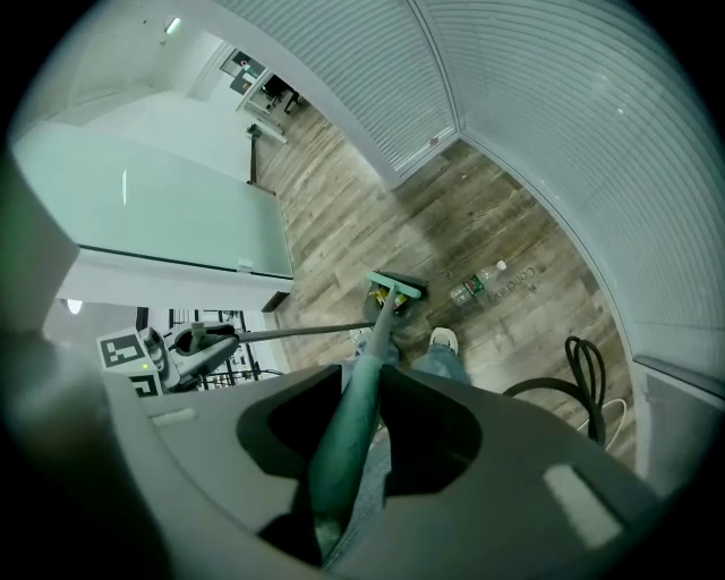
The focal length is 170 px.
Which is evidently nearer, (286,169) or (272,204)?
(272,204)

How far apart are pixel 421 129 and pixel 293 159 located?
147.0 centimetres

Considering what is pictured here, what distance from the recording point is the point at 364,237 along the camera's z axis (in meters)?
0.893

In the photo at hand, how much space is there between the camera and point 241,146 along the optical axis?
7.722ft

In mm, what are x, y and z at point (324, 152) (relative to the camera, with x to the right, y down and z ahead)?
(-324, -1098, 1198)

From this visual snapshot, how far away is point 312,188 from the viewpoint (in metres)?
1.210

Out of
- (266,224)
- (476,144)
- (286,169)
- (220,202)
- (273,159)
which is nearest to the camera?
(476,144)

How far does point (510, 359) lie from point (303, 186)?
1.728m

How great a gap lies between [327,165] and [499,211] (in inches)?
46.43

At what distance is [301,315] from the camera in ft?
3.644

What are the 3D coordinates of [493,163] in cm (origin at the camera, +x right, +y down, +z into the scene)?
(58.0, -53.9, 55.7)

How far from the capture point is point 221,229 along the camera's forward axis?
86.9cm

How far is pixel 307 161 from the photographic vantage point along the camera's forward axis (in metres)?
1.317

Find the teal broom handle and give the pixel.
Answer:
(351, 431)

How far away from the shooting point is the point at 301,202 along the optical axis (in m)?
1.258

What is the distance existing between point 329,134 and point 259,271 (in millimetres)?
1319

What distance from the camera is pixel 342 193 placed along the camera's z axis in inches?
40.03

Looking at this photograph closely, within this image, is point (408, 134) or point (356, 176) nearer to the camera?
point (408, 134)
